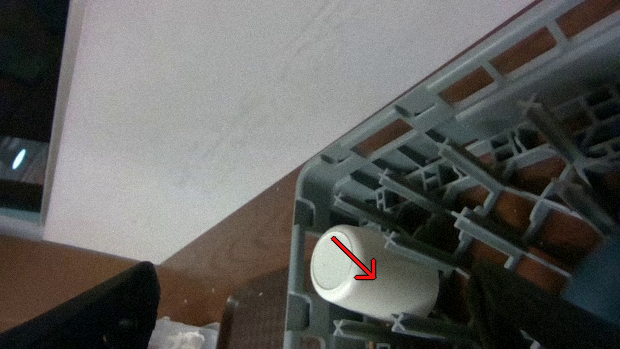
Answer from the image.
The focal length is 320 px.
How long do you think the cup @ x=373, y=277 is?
I'd say 10.3 cm.
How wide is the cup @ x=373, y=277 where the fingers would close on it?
Something like 5.5 cm.
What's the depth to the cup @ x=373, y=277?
That's 21.8 cm.
